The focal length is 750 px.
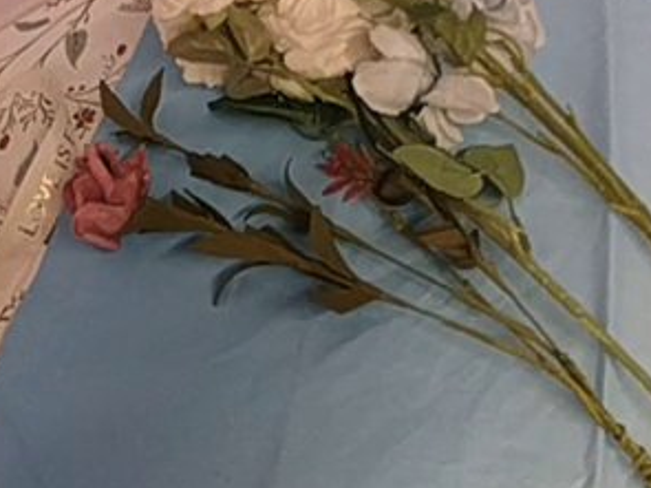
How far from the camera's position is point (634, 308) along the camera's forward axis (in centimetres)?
31.3

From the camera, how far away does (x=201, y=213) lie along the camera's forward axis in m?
0.344

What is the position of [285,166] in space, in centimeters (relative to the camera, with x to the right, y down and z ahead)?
(-1.9, -3.8, 36.6)

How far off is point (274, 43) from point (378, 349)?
0.153m

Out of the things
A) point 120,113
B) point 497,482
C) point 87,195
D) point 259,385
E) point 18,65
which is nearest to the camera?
point 497,482

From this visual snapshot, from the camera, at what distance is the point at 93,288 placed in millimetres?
341

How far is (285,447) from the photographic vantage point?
29.5cm

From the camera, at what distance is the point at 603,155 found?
1.151ft

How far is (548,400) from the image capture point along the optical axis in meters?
0.296

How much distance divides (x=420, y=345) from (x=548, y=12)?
21.7cm

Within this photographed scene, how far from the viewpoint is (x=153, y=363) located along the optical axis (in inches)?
12.58

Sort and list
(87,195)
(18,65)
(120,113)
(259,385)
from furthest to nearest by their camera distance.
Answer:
(18,65), (120,113), (87,195), (259,385)

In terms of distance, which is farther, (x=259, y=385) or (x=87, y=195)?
(x=87, y=195)

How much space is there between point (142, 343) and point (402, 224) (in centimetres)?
12.8

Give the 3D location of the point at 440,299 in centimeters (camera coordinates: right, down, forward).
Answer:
(5.0, 2.4, 32.3)

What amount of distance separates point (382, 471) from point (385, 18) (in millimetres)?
207

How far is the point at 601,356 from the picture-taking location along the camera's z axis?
0.991 ft

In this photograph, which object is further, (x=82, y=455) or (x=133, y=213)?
(x=133, y=213)

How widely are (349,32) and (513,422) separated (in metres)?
0.192

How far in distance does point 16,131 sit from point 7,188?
0.041 m

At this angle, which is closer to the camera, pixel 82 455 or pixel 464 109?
pixel 82 455

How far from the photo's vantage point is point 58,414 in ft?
1.019

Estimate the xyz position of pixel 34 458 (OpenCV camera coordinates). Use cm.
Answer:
(-12.7, 9.2, 30.1)
